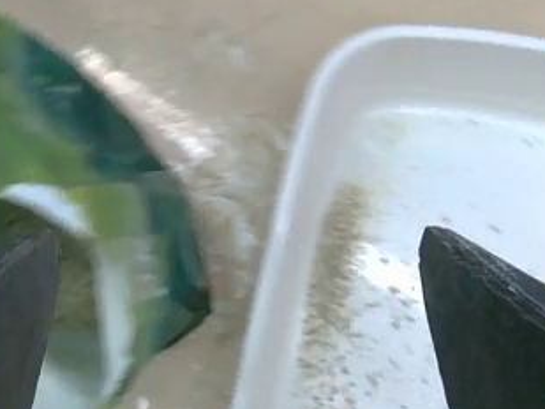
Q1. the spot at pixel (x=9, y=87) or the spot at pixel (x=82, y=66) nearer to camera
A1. The spot at pixel (x=9, y=87)

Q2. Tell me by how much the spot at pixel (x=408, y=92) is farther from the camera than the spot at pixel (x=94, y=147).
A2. 0.124 m

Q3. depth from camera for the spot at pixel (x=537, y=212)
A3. 0.484 m

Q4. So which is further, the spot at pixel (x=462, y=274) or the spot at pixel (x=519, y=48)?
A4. The spot at pixel (x=519, y=48)

